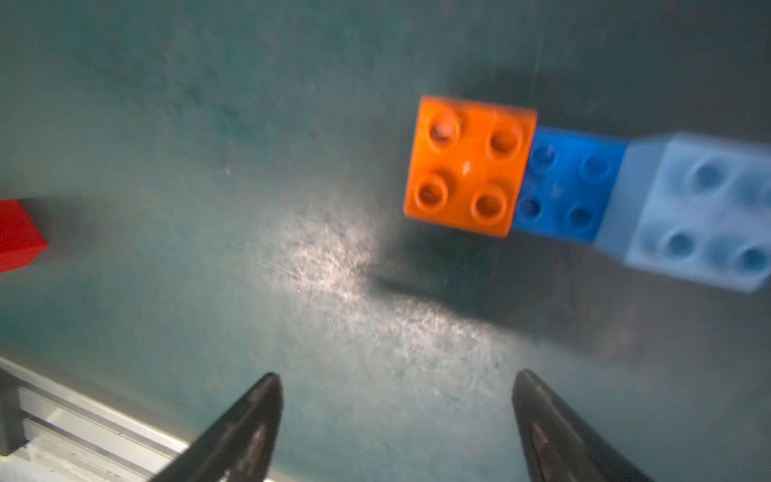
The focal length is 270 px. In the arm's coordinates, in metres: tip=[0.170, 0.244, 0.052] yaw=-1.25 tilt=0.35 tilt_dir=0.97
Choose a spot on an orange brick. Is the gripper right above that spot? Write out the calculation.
Orange brick: at (469, 167)
Where the gripper would land: (408, 327)
Gap right in the image ~ 0.023 m
Gap up in the image ~ 0.071 m
Image right, in the arm's axes = (cos(yaw), sin(yaw)) = (cos(-1.25), sin(-1.25)) = (0.315, -0.949)
Image up, in the arm's axes = (-sin(yaw), cos(yaw)) = (0.949, 0.315)
Move = gap right * image right + gap up * image up = 0.023 * (0.315, -0.949) + 0.071 * (0.949, 0.315) = (0.075, 0.001) m
New position = tip + move = (0.170, 0.244) + (0.075, 0.001) = (0.245, 0.245) m
Distance to move = sqrt(0.075**2 + 0.001**2) = 0.075 m
Lined up (within 0.02 m)? 0.075 >= 0.02, so no
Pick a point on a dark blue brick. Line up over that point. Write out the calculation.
Dark blue brick: at (568, 183)
Where the gripper would land: (408, 327)
Gap right in the image ~ 0.055 m
Gap up in the image ~ 0.067 m
Image right, in the arm's axes = (cos(yaw), sin(yaw)) = (cos(-1.25), sin(-1.25)) = (0.315, -0.949)
Image up, in the arm's axes = (-sin(yaw), cos(yaw)) = (0.949, 0.315)
Move = gap right * image right + gap up * image up = 0.055 * (0.315, -0.949) + 0.067 * (0.949, 0.315) = (0.081, -0.031) m
New position = tip + move = (0.170, 0.244) + (0.081, -0.031) = (0.251, 0.213) m
Distance to move = sqrt(0.081**2 + (-0.031)**2) = 0.087 m
Already lined up (within 0.02 m)? 0.087 >= 0.02, so no
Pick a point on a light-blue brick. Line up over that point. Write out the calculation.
Light-blue brick: at (701, 213)
Where the gripper would land: (408, 327)
Gap right in the image ~ 0.080 m
Gap up in the image ~ 0.061 m
Image right, in the arm's axes = (cos(yaw), sin(yaw)) = (cos(-1.25), sin(-1.25)) = (0.315, -0.949)
Image up, in the arm's axes = (-sin(yaw), cos(yaw)) = (0.949, 0.315)
Move = gap right * image right + gap up * image up = 0.080 * (0.315, -0.949) + 0.061 * (0.949, 0.315) = (0.083, -0.057) m
New position = tip + move = (0.170, 0.244) + (0.083, -0.057) = (0.253, 0.187) m
Distance to move = sqrt(0.083**2 + (-0.057)**2) = 0.101 m
Already lined up (within 0.02 m)? 0.101 >= 0.02, so no
